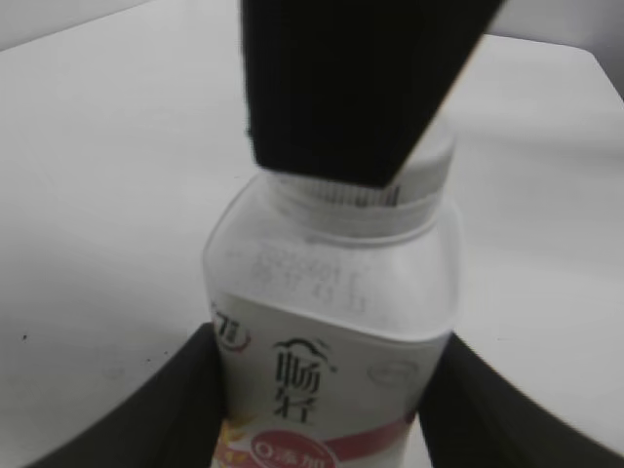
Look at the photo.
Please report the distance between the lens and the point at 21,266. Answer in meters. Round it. 0.22 metres.
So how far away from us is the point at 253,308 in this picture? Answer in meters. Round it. 0.09 metres.
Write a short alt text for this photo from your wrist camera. A white bottle with a printed label sits between dark gripper fingers above a plain pale surface.
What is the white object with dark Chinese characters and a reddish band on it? A plastic bottle
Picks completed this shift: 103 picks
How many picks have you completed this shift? 103 picks
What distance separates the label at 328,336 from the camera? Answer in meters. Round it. 0.08 metres.
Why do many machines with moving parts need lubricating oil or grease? Lubrication reduces friction between moving parts, so they wear less and run cooler.
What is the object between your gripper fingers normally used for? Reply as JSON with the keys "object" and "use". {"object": "bottle", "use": "holding and pouring a liquid"}
